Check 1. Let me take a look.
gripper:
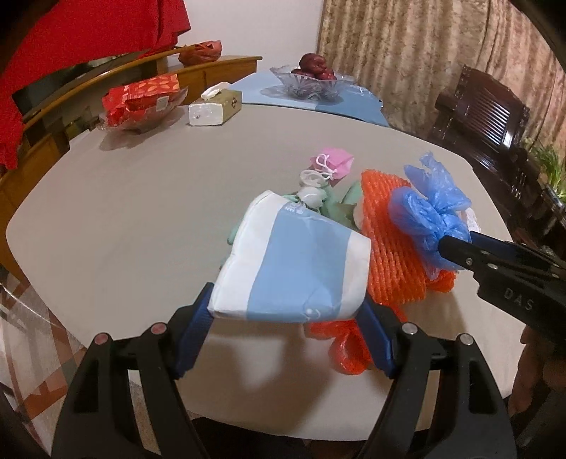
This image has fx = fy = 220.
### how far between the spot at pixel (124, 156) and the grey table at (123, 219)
approximately 214 millimeters

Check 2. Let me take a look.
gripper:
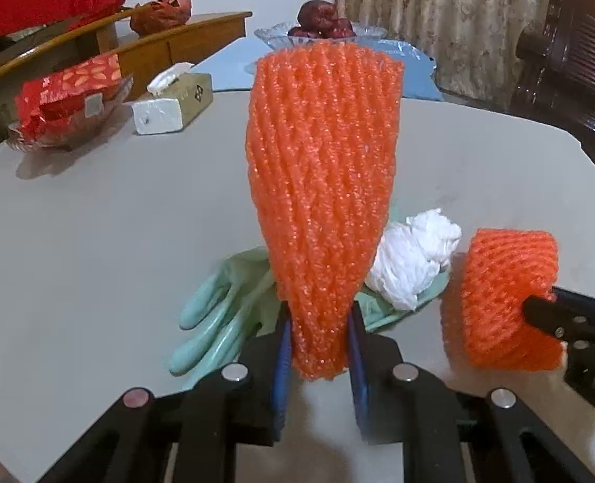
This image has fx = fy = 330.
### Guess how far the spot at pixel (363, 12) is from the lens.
approximately 1935 millimeters

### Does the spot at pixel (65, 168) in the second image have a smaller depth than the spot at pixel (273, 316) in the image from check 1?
no

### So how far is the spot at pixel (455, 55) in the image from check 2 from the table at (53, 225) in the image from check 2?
approximately 2312 millimeters

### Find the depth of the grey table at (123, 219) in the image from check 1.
approximately 239 millimeters

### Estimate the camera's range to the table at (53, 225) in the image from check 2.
approximately 305 millimeters

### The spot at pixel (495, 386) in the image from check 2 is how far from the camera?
approximately 164 millimeters

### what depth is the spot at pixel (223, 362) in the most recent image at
approximately 178 millimeters

